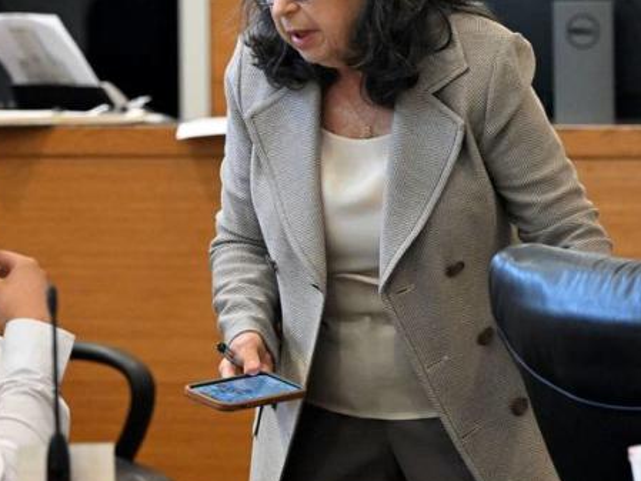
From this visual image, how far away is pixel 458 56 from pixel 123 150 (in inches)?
130

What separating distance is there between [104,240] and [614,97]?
1142mm

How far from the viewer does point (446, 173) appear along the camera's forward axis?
5861 millimetres

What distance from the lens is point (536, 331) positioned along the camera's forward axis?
14.3ft

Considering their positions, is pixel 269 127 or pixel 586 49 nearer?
pixel 269 127

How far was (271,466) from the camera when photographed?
5984mm

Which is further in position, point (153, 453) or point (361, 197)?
point (153, 453)

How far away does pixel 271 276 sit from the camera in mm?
6193

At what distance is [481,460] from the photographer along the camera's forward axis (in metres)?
5.86

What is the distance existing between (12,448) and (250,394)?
508 millimetres

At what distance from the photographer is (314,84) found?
607cm

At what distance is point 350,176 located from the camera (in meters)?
6.03

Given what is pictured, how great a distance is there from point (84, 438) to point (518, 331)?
506 cm

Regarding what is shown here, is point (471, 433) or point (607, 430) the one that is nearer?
point (607, 430)

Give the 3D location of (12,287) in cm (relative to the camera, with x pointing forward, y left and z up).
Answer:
(541, 38, -6)

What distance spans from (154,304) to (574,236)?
11.4 ft

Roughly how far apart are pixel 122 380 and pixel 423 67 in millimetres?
3541

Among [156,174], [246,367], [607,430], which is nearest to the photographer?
[607,430]

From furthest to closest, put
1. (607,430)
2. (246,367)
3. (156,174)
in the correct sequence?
(156,174)
(246,367)
(607,430)

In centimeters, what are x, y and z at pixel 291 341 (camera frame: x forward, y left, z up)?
(598, 4, -14)

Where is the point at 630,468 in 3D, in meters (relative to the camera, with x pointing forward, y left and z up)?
(4.45, -0.31, -0.23)

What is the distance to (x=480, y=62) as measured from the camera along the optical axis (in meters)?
5.95

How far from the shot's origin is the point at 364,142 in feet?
19.8
